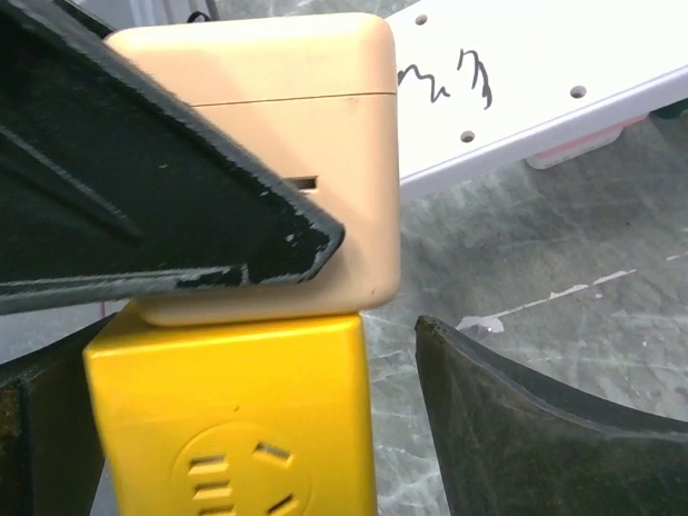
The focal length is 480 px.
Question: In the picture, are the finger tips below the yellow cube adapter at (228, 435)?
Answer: no

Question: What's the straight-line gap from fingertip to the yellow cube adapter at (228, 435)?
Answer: roughly 5.4 centimetres

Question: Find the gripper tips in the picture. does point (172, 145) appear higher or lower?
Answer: higher

